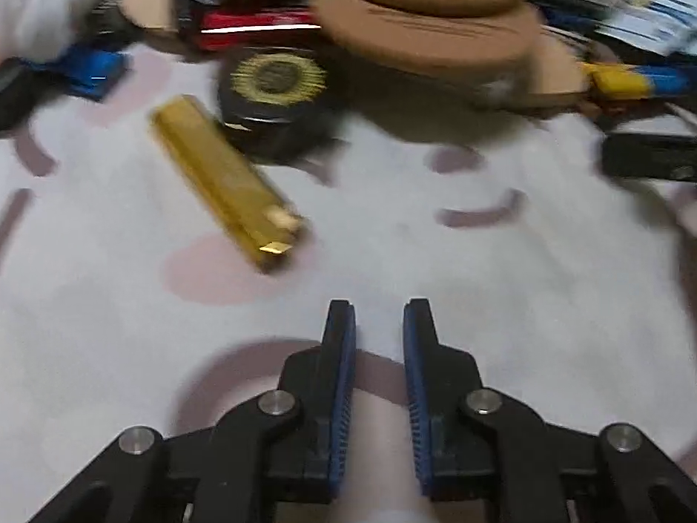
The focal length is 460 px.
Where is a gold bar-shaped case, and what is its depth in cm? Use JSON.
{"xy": [225, 181], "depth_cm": 14.2}
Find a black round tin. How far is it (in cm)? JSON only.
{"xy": [275, 94], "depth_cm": 15.7}
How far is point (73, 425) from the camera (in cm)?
9.5
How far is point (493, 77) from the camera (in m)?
0.16
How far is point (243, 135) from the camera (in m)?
0.15
